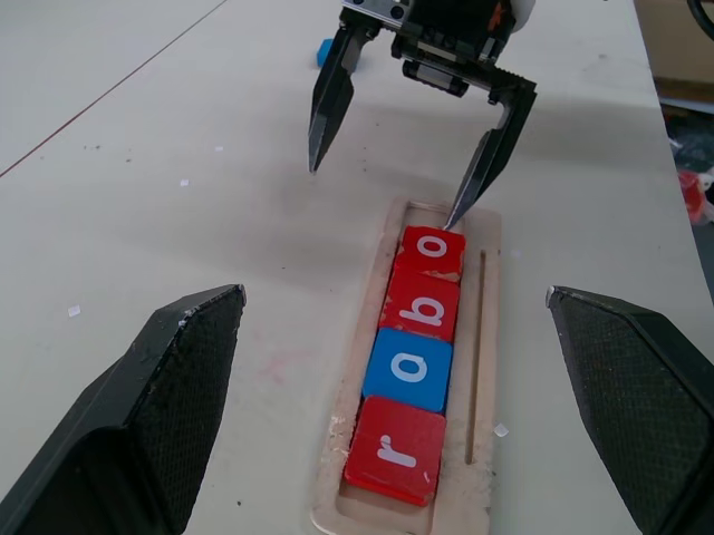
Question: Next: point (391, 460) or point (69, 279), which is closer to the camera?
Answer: point (391, 460)

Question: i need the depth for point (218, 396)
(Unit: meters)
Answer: 0.085

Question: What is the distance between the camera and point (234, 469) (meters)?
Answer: 0.158

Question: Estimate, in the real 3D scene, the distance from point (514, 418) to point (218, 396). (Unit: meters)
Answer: 0.131

